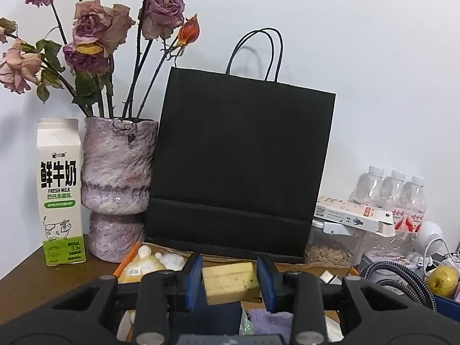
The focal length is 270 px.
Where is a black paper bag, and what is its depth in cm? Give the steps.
Position in the image: (239, 160)
Endpoints: (154, 154), (320, 180)
Span in pixels = √((320 - 154)² + (180 - 154)²) = 168 px
Physical span ≈ 24.8 cm
Distance = focal length · physical span / span in pixels = 270 · 24.8 / 168 = 39.9 cm
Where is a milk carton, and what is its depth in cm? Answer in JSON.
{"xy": [59, 146], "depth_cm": 33.4}
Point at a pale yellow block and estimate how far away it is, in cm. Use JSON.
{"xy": [227, 283], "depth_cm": 13.7}
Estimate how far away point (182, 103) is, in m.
0.37
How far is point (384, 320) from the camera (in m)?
0.06
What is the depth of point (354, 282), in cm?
9.3
